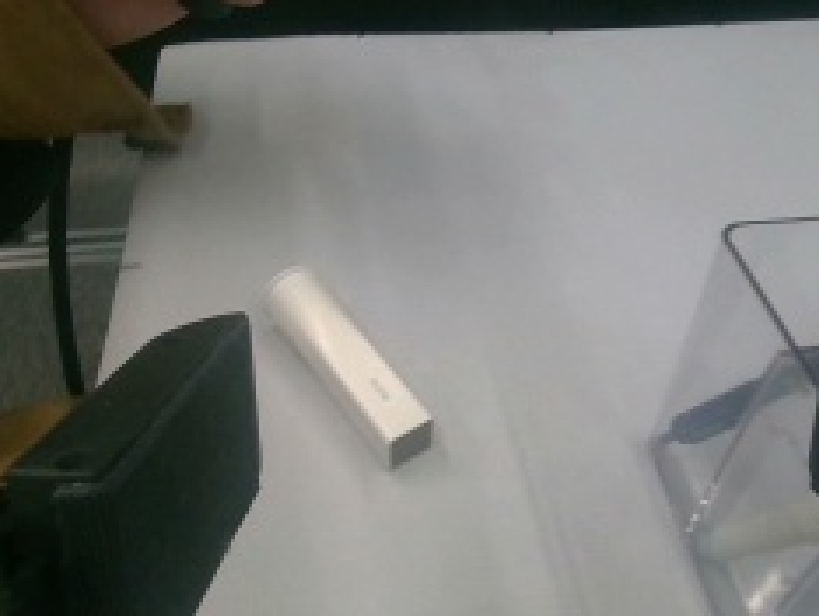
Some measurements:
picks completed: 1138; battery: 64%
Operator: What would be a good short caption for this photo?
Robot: White stick-shaped object on a pale table
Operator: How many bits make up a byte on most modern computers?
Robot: Eight bits
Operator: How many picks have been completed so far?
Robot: 1138 picks have been completed so far.
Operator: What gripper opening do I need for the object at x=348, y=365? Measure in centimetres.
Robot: About 2.2 centimetres.
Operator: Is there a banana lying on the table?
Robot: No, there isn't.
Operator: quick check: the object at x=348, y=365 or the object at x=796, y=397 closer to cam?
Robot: The object at x=796, y=397.
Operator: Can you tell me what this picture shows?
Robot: A slim white object with one square end lies on a pale tabletop, with a clear container to the right and dark gripper parts at the left edge.
